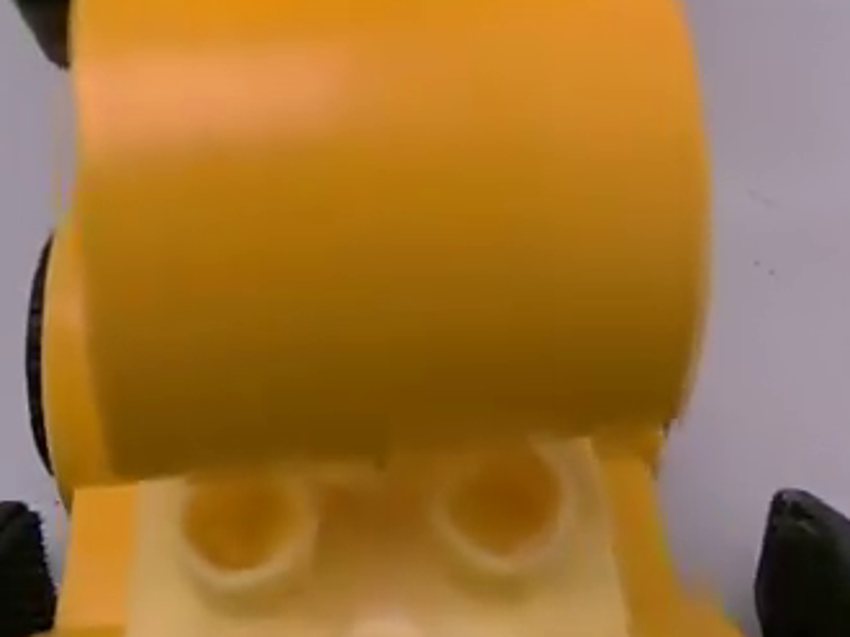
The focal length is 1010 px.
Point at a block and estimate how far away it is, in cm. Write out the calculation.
Pixel: (409, 622)
Edge pixels: (129, 615), (625, 615)
Size in pixels = 625 − 129 = 496 px
Real size ≈ 2.9 cm
Depth = focal length × real size ÷ size in pixels = 1010 × 2.9 ÷ 496 = 5.9 cm
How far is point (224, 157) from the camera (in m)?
0.050
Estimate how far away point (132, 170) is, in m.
0.049
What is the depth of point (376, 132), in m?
0.051
